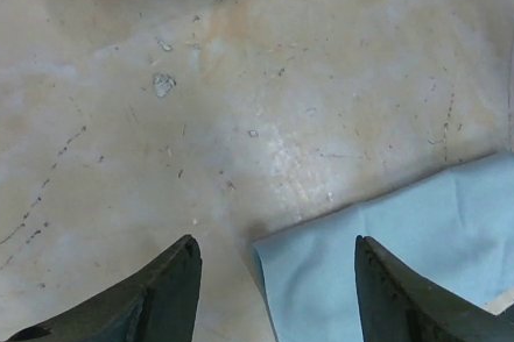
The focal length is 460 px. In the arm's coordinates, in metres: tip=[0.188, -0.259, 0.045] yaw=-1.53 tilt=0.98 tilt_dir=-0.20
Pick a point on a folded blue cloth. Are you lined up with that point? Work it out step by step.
Folded blue cloth: at (432, 225)
Spot straight below the gripper: (253, 244)
Gap right in the picture ≈ 0.084 m
Gap up in the picture ≈ 0.007 m
Picture right, in the arm's axes = (cos(yaw), sin(yaw)) = (cos(-1.53), sin(-1.53)) = (0.041, -0.999)
Picture up, in the arm's axes = (-sin(yaw), cos(yaw)) = (0.999, 0.041)
Move = gap right × picture right + gap up × picture up = 0.084 × (0.041, -0.999) + 0.007 × (0.999, 0.041) = (0.010, -0.084) m
New position = tip + move = (0.188, -0.259) + (0.010, -0.084) = (0.198, -0.343) m
Length of the move = √(0.010² + (-0.084)²) = 0.085 m
Lined up (within 0.02 m)? 0.085 ≥ 0.02, so no
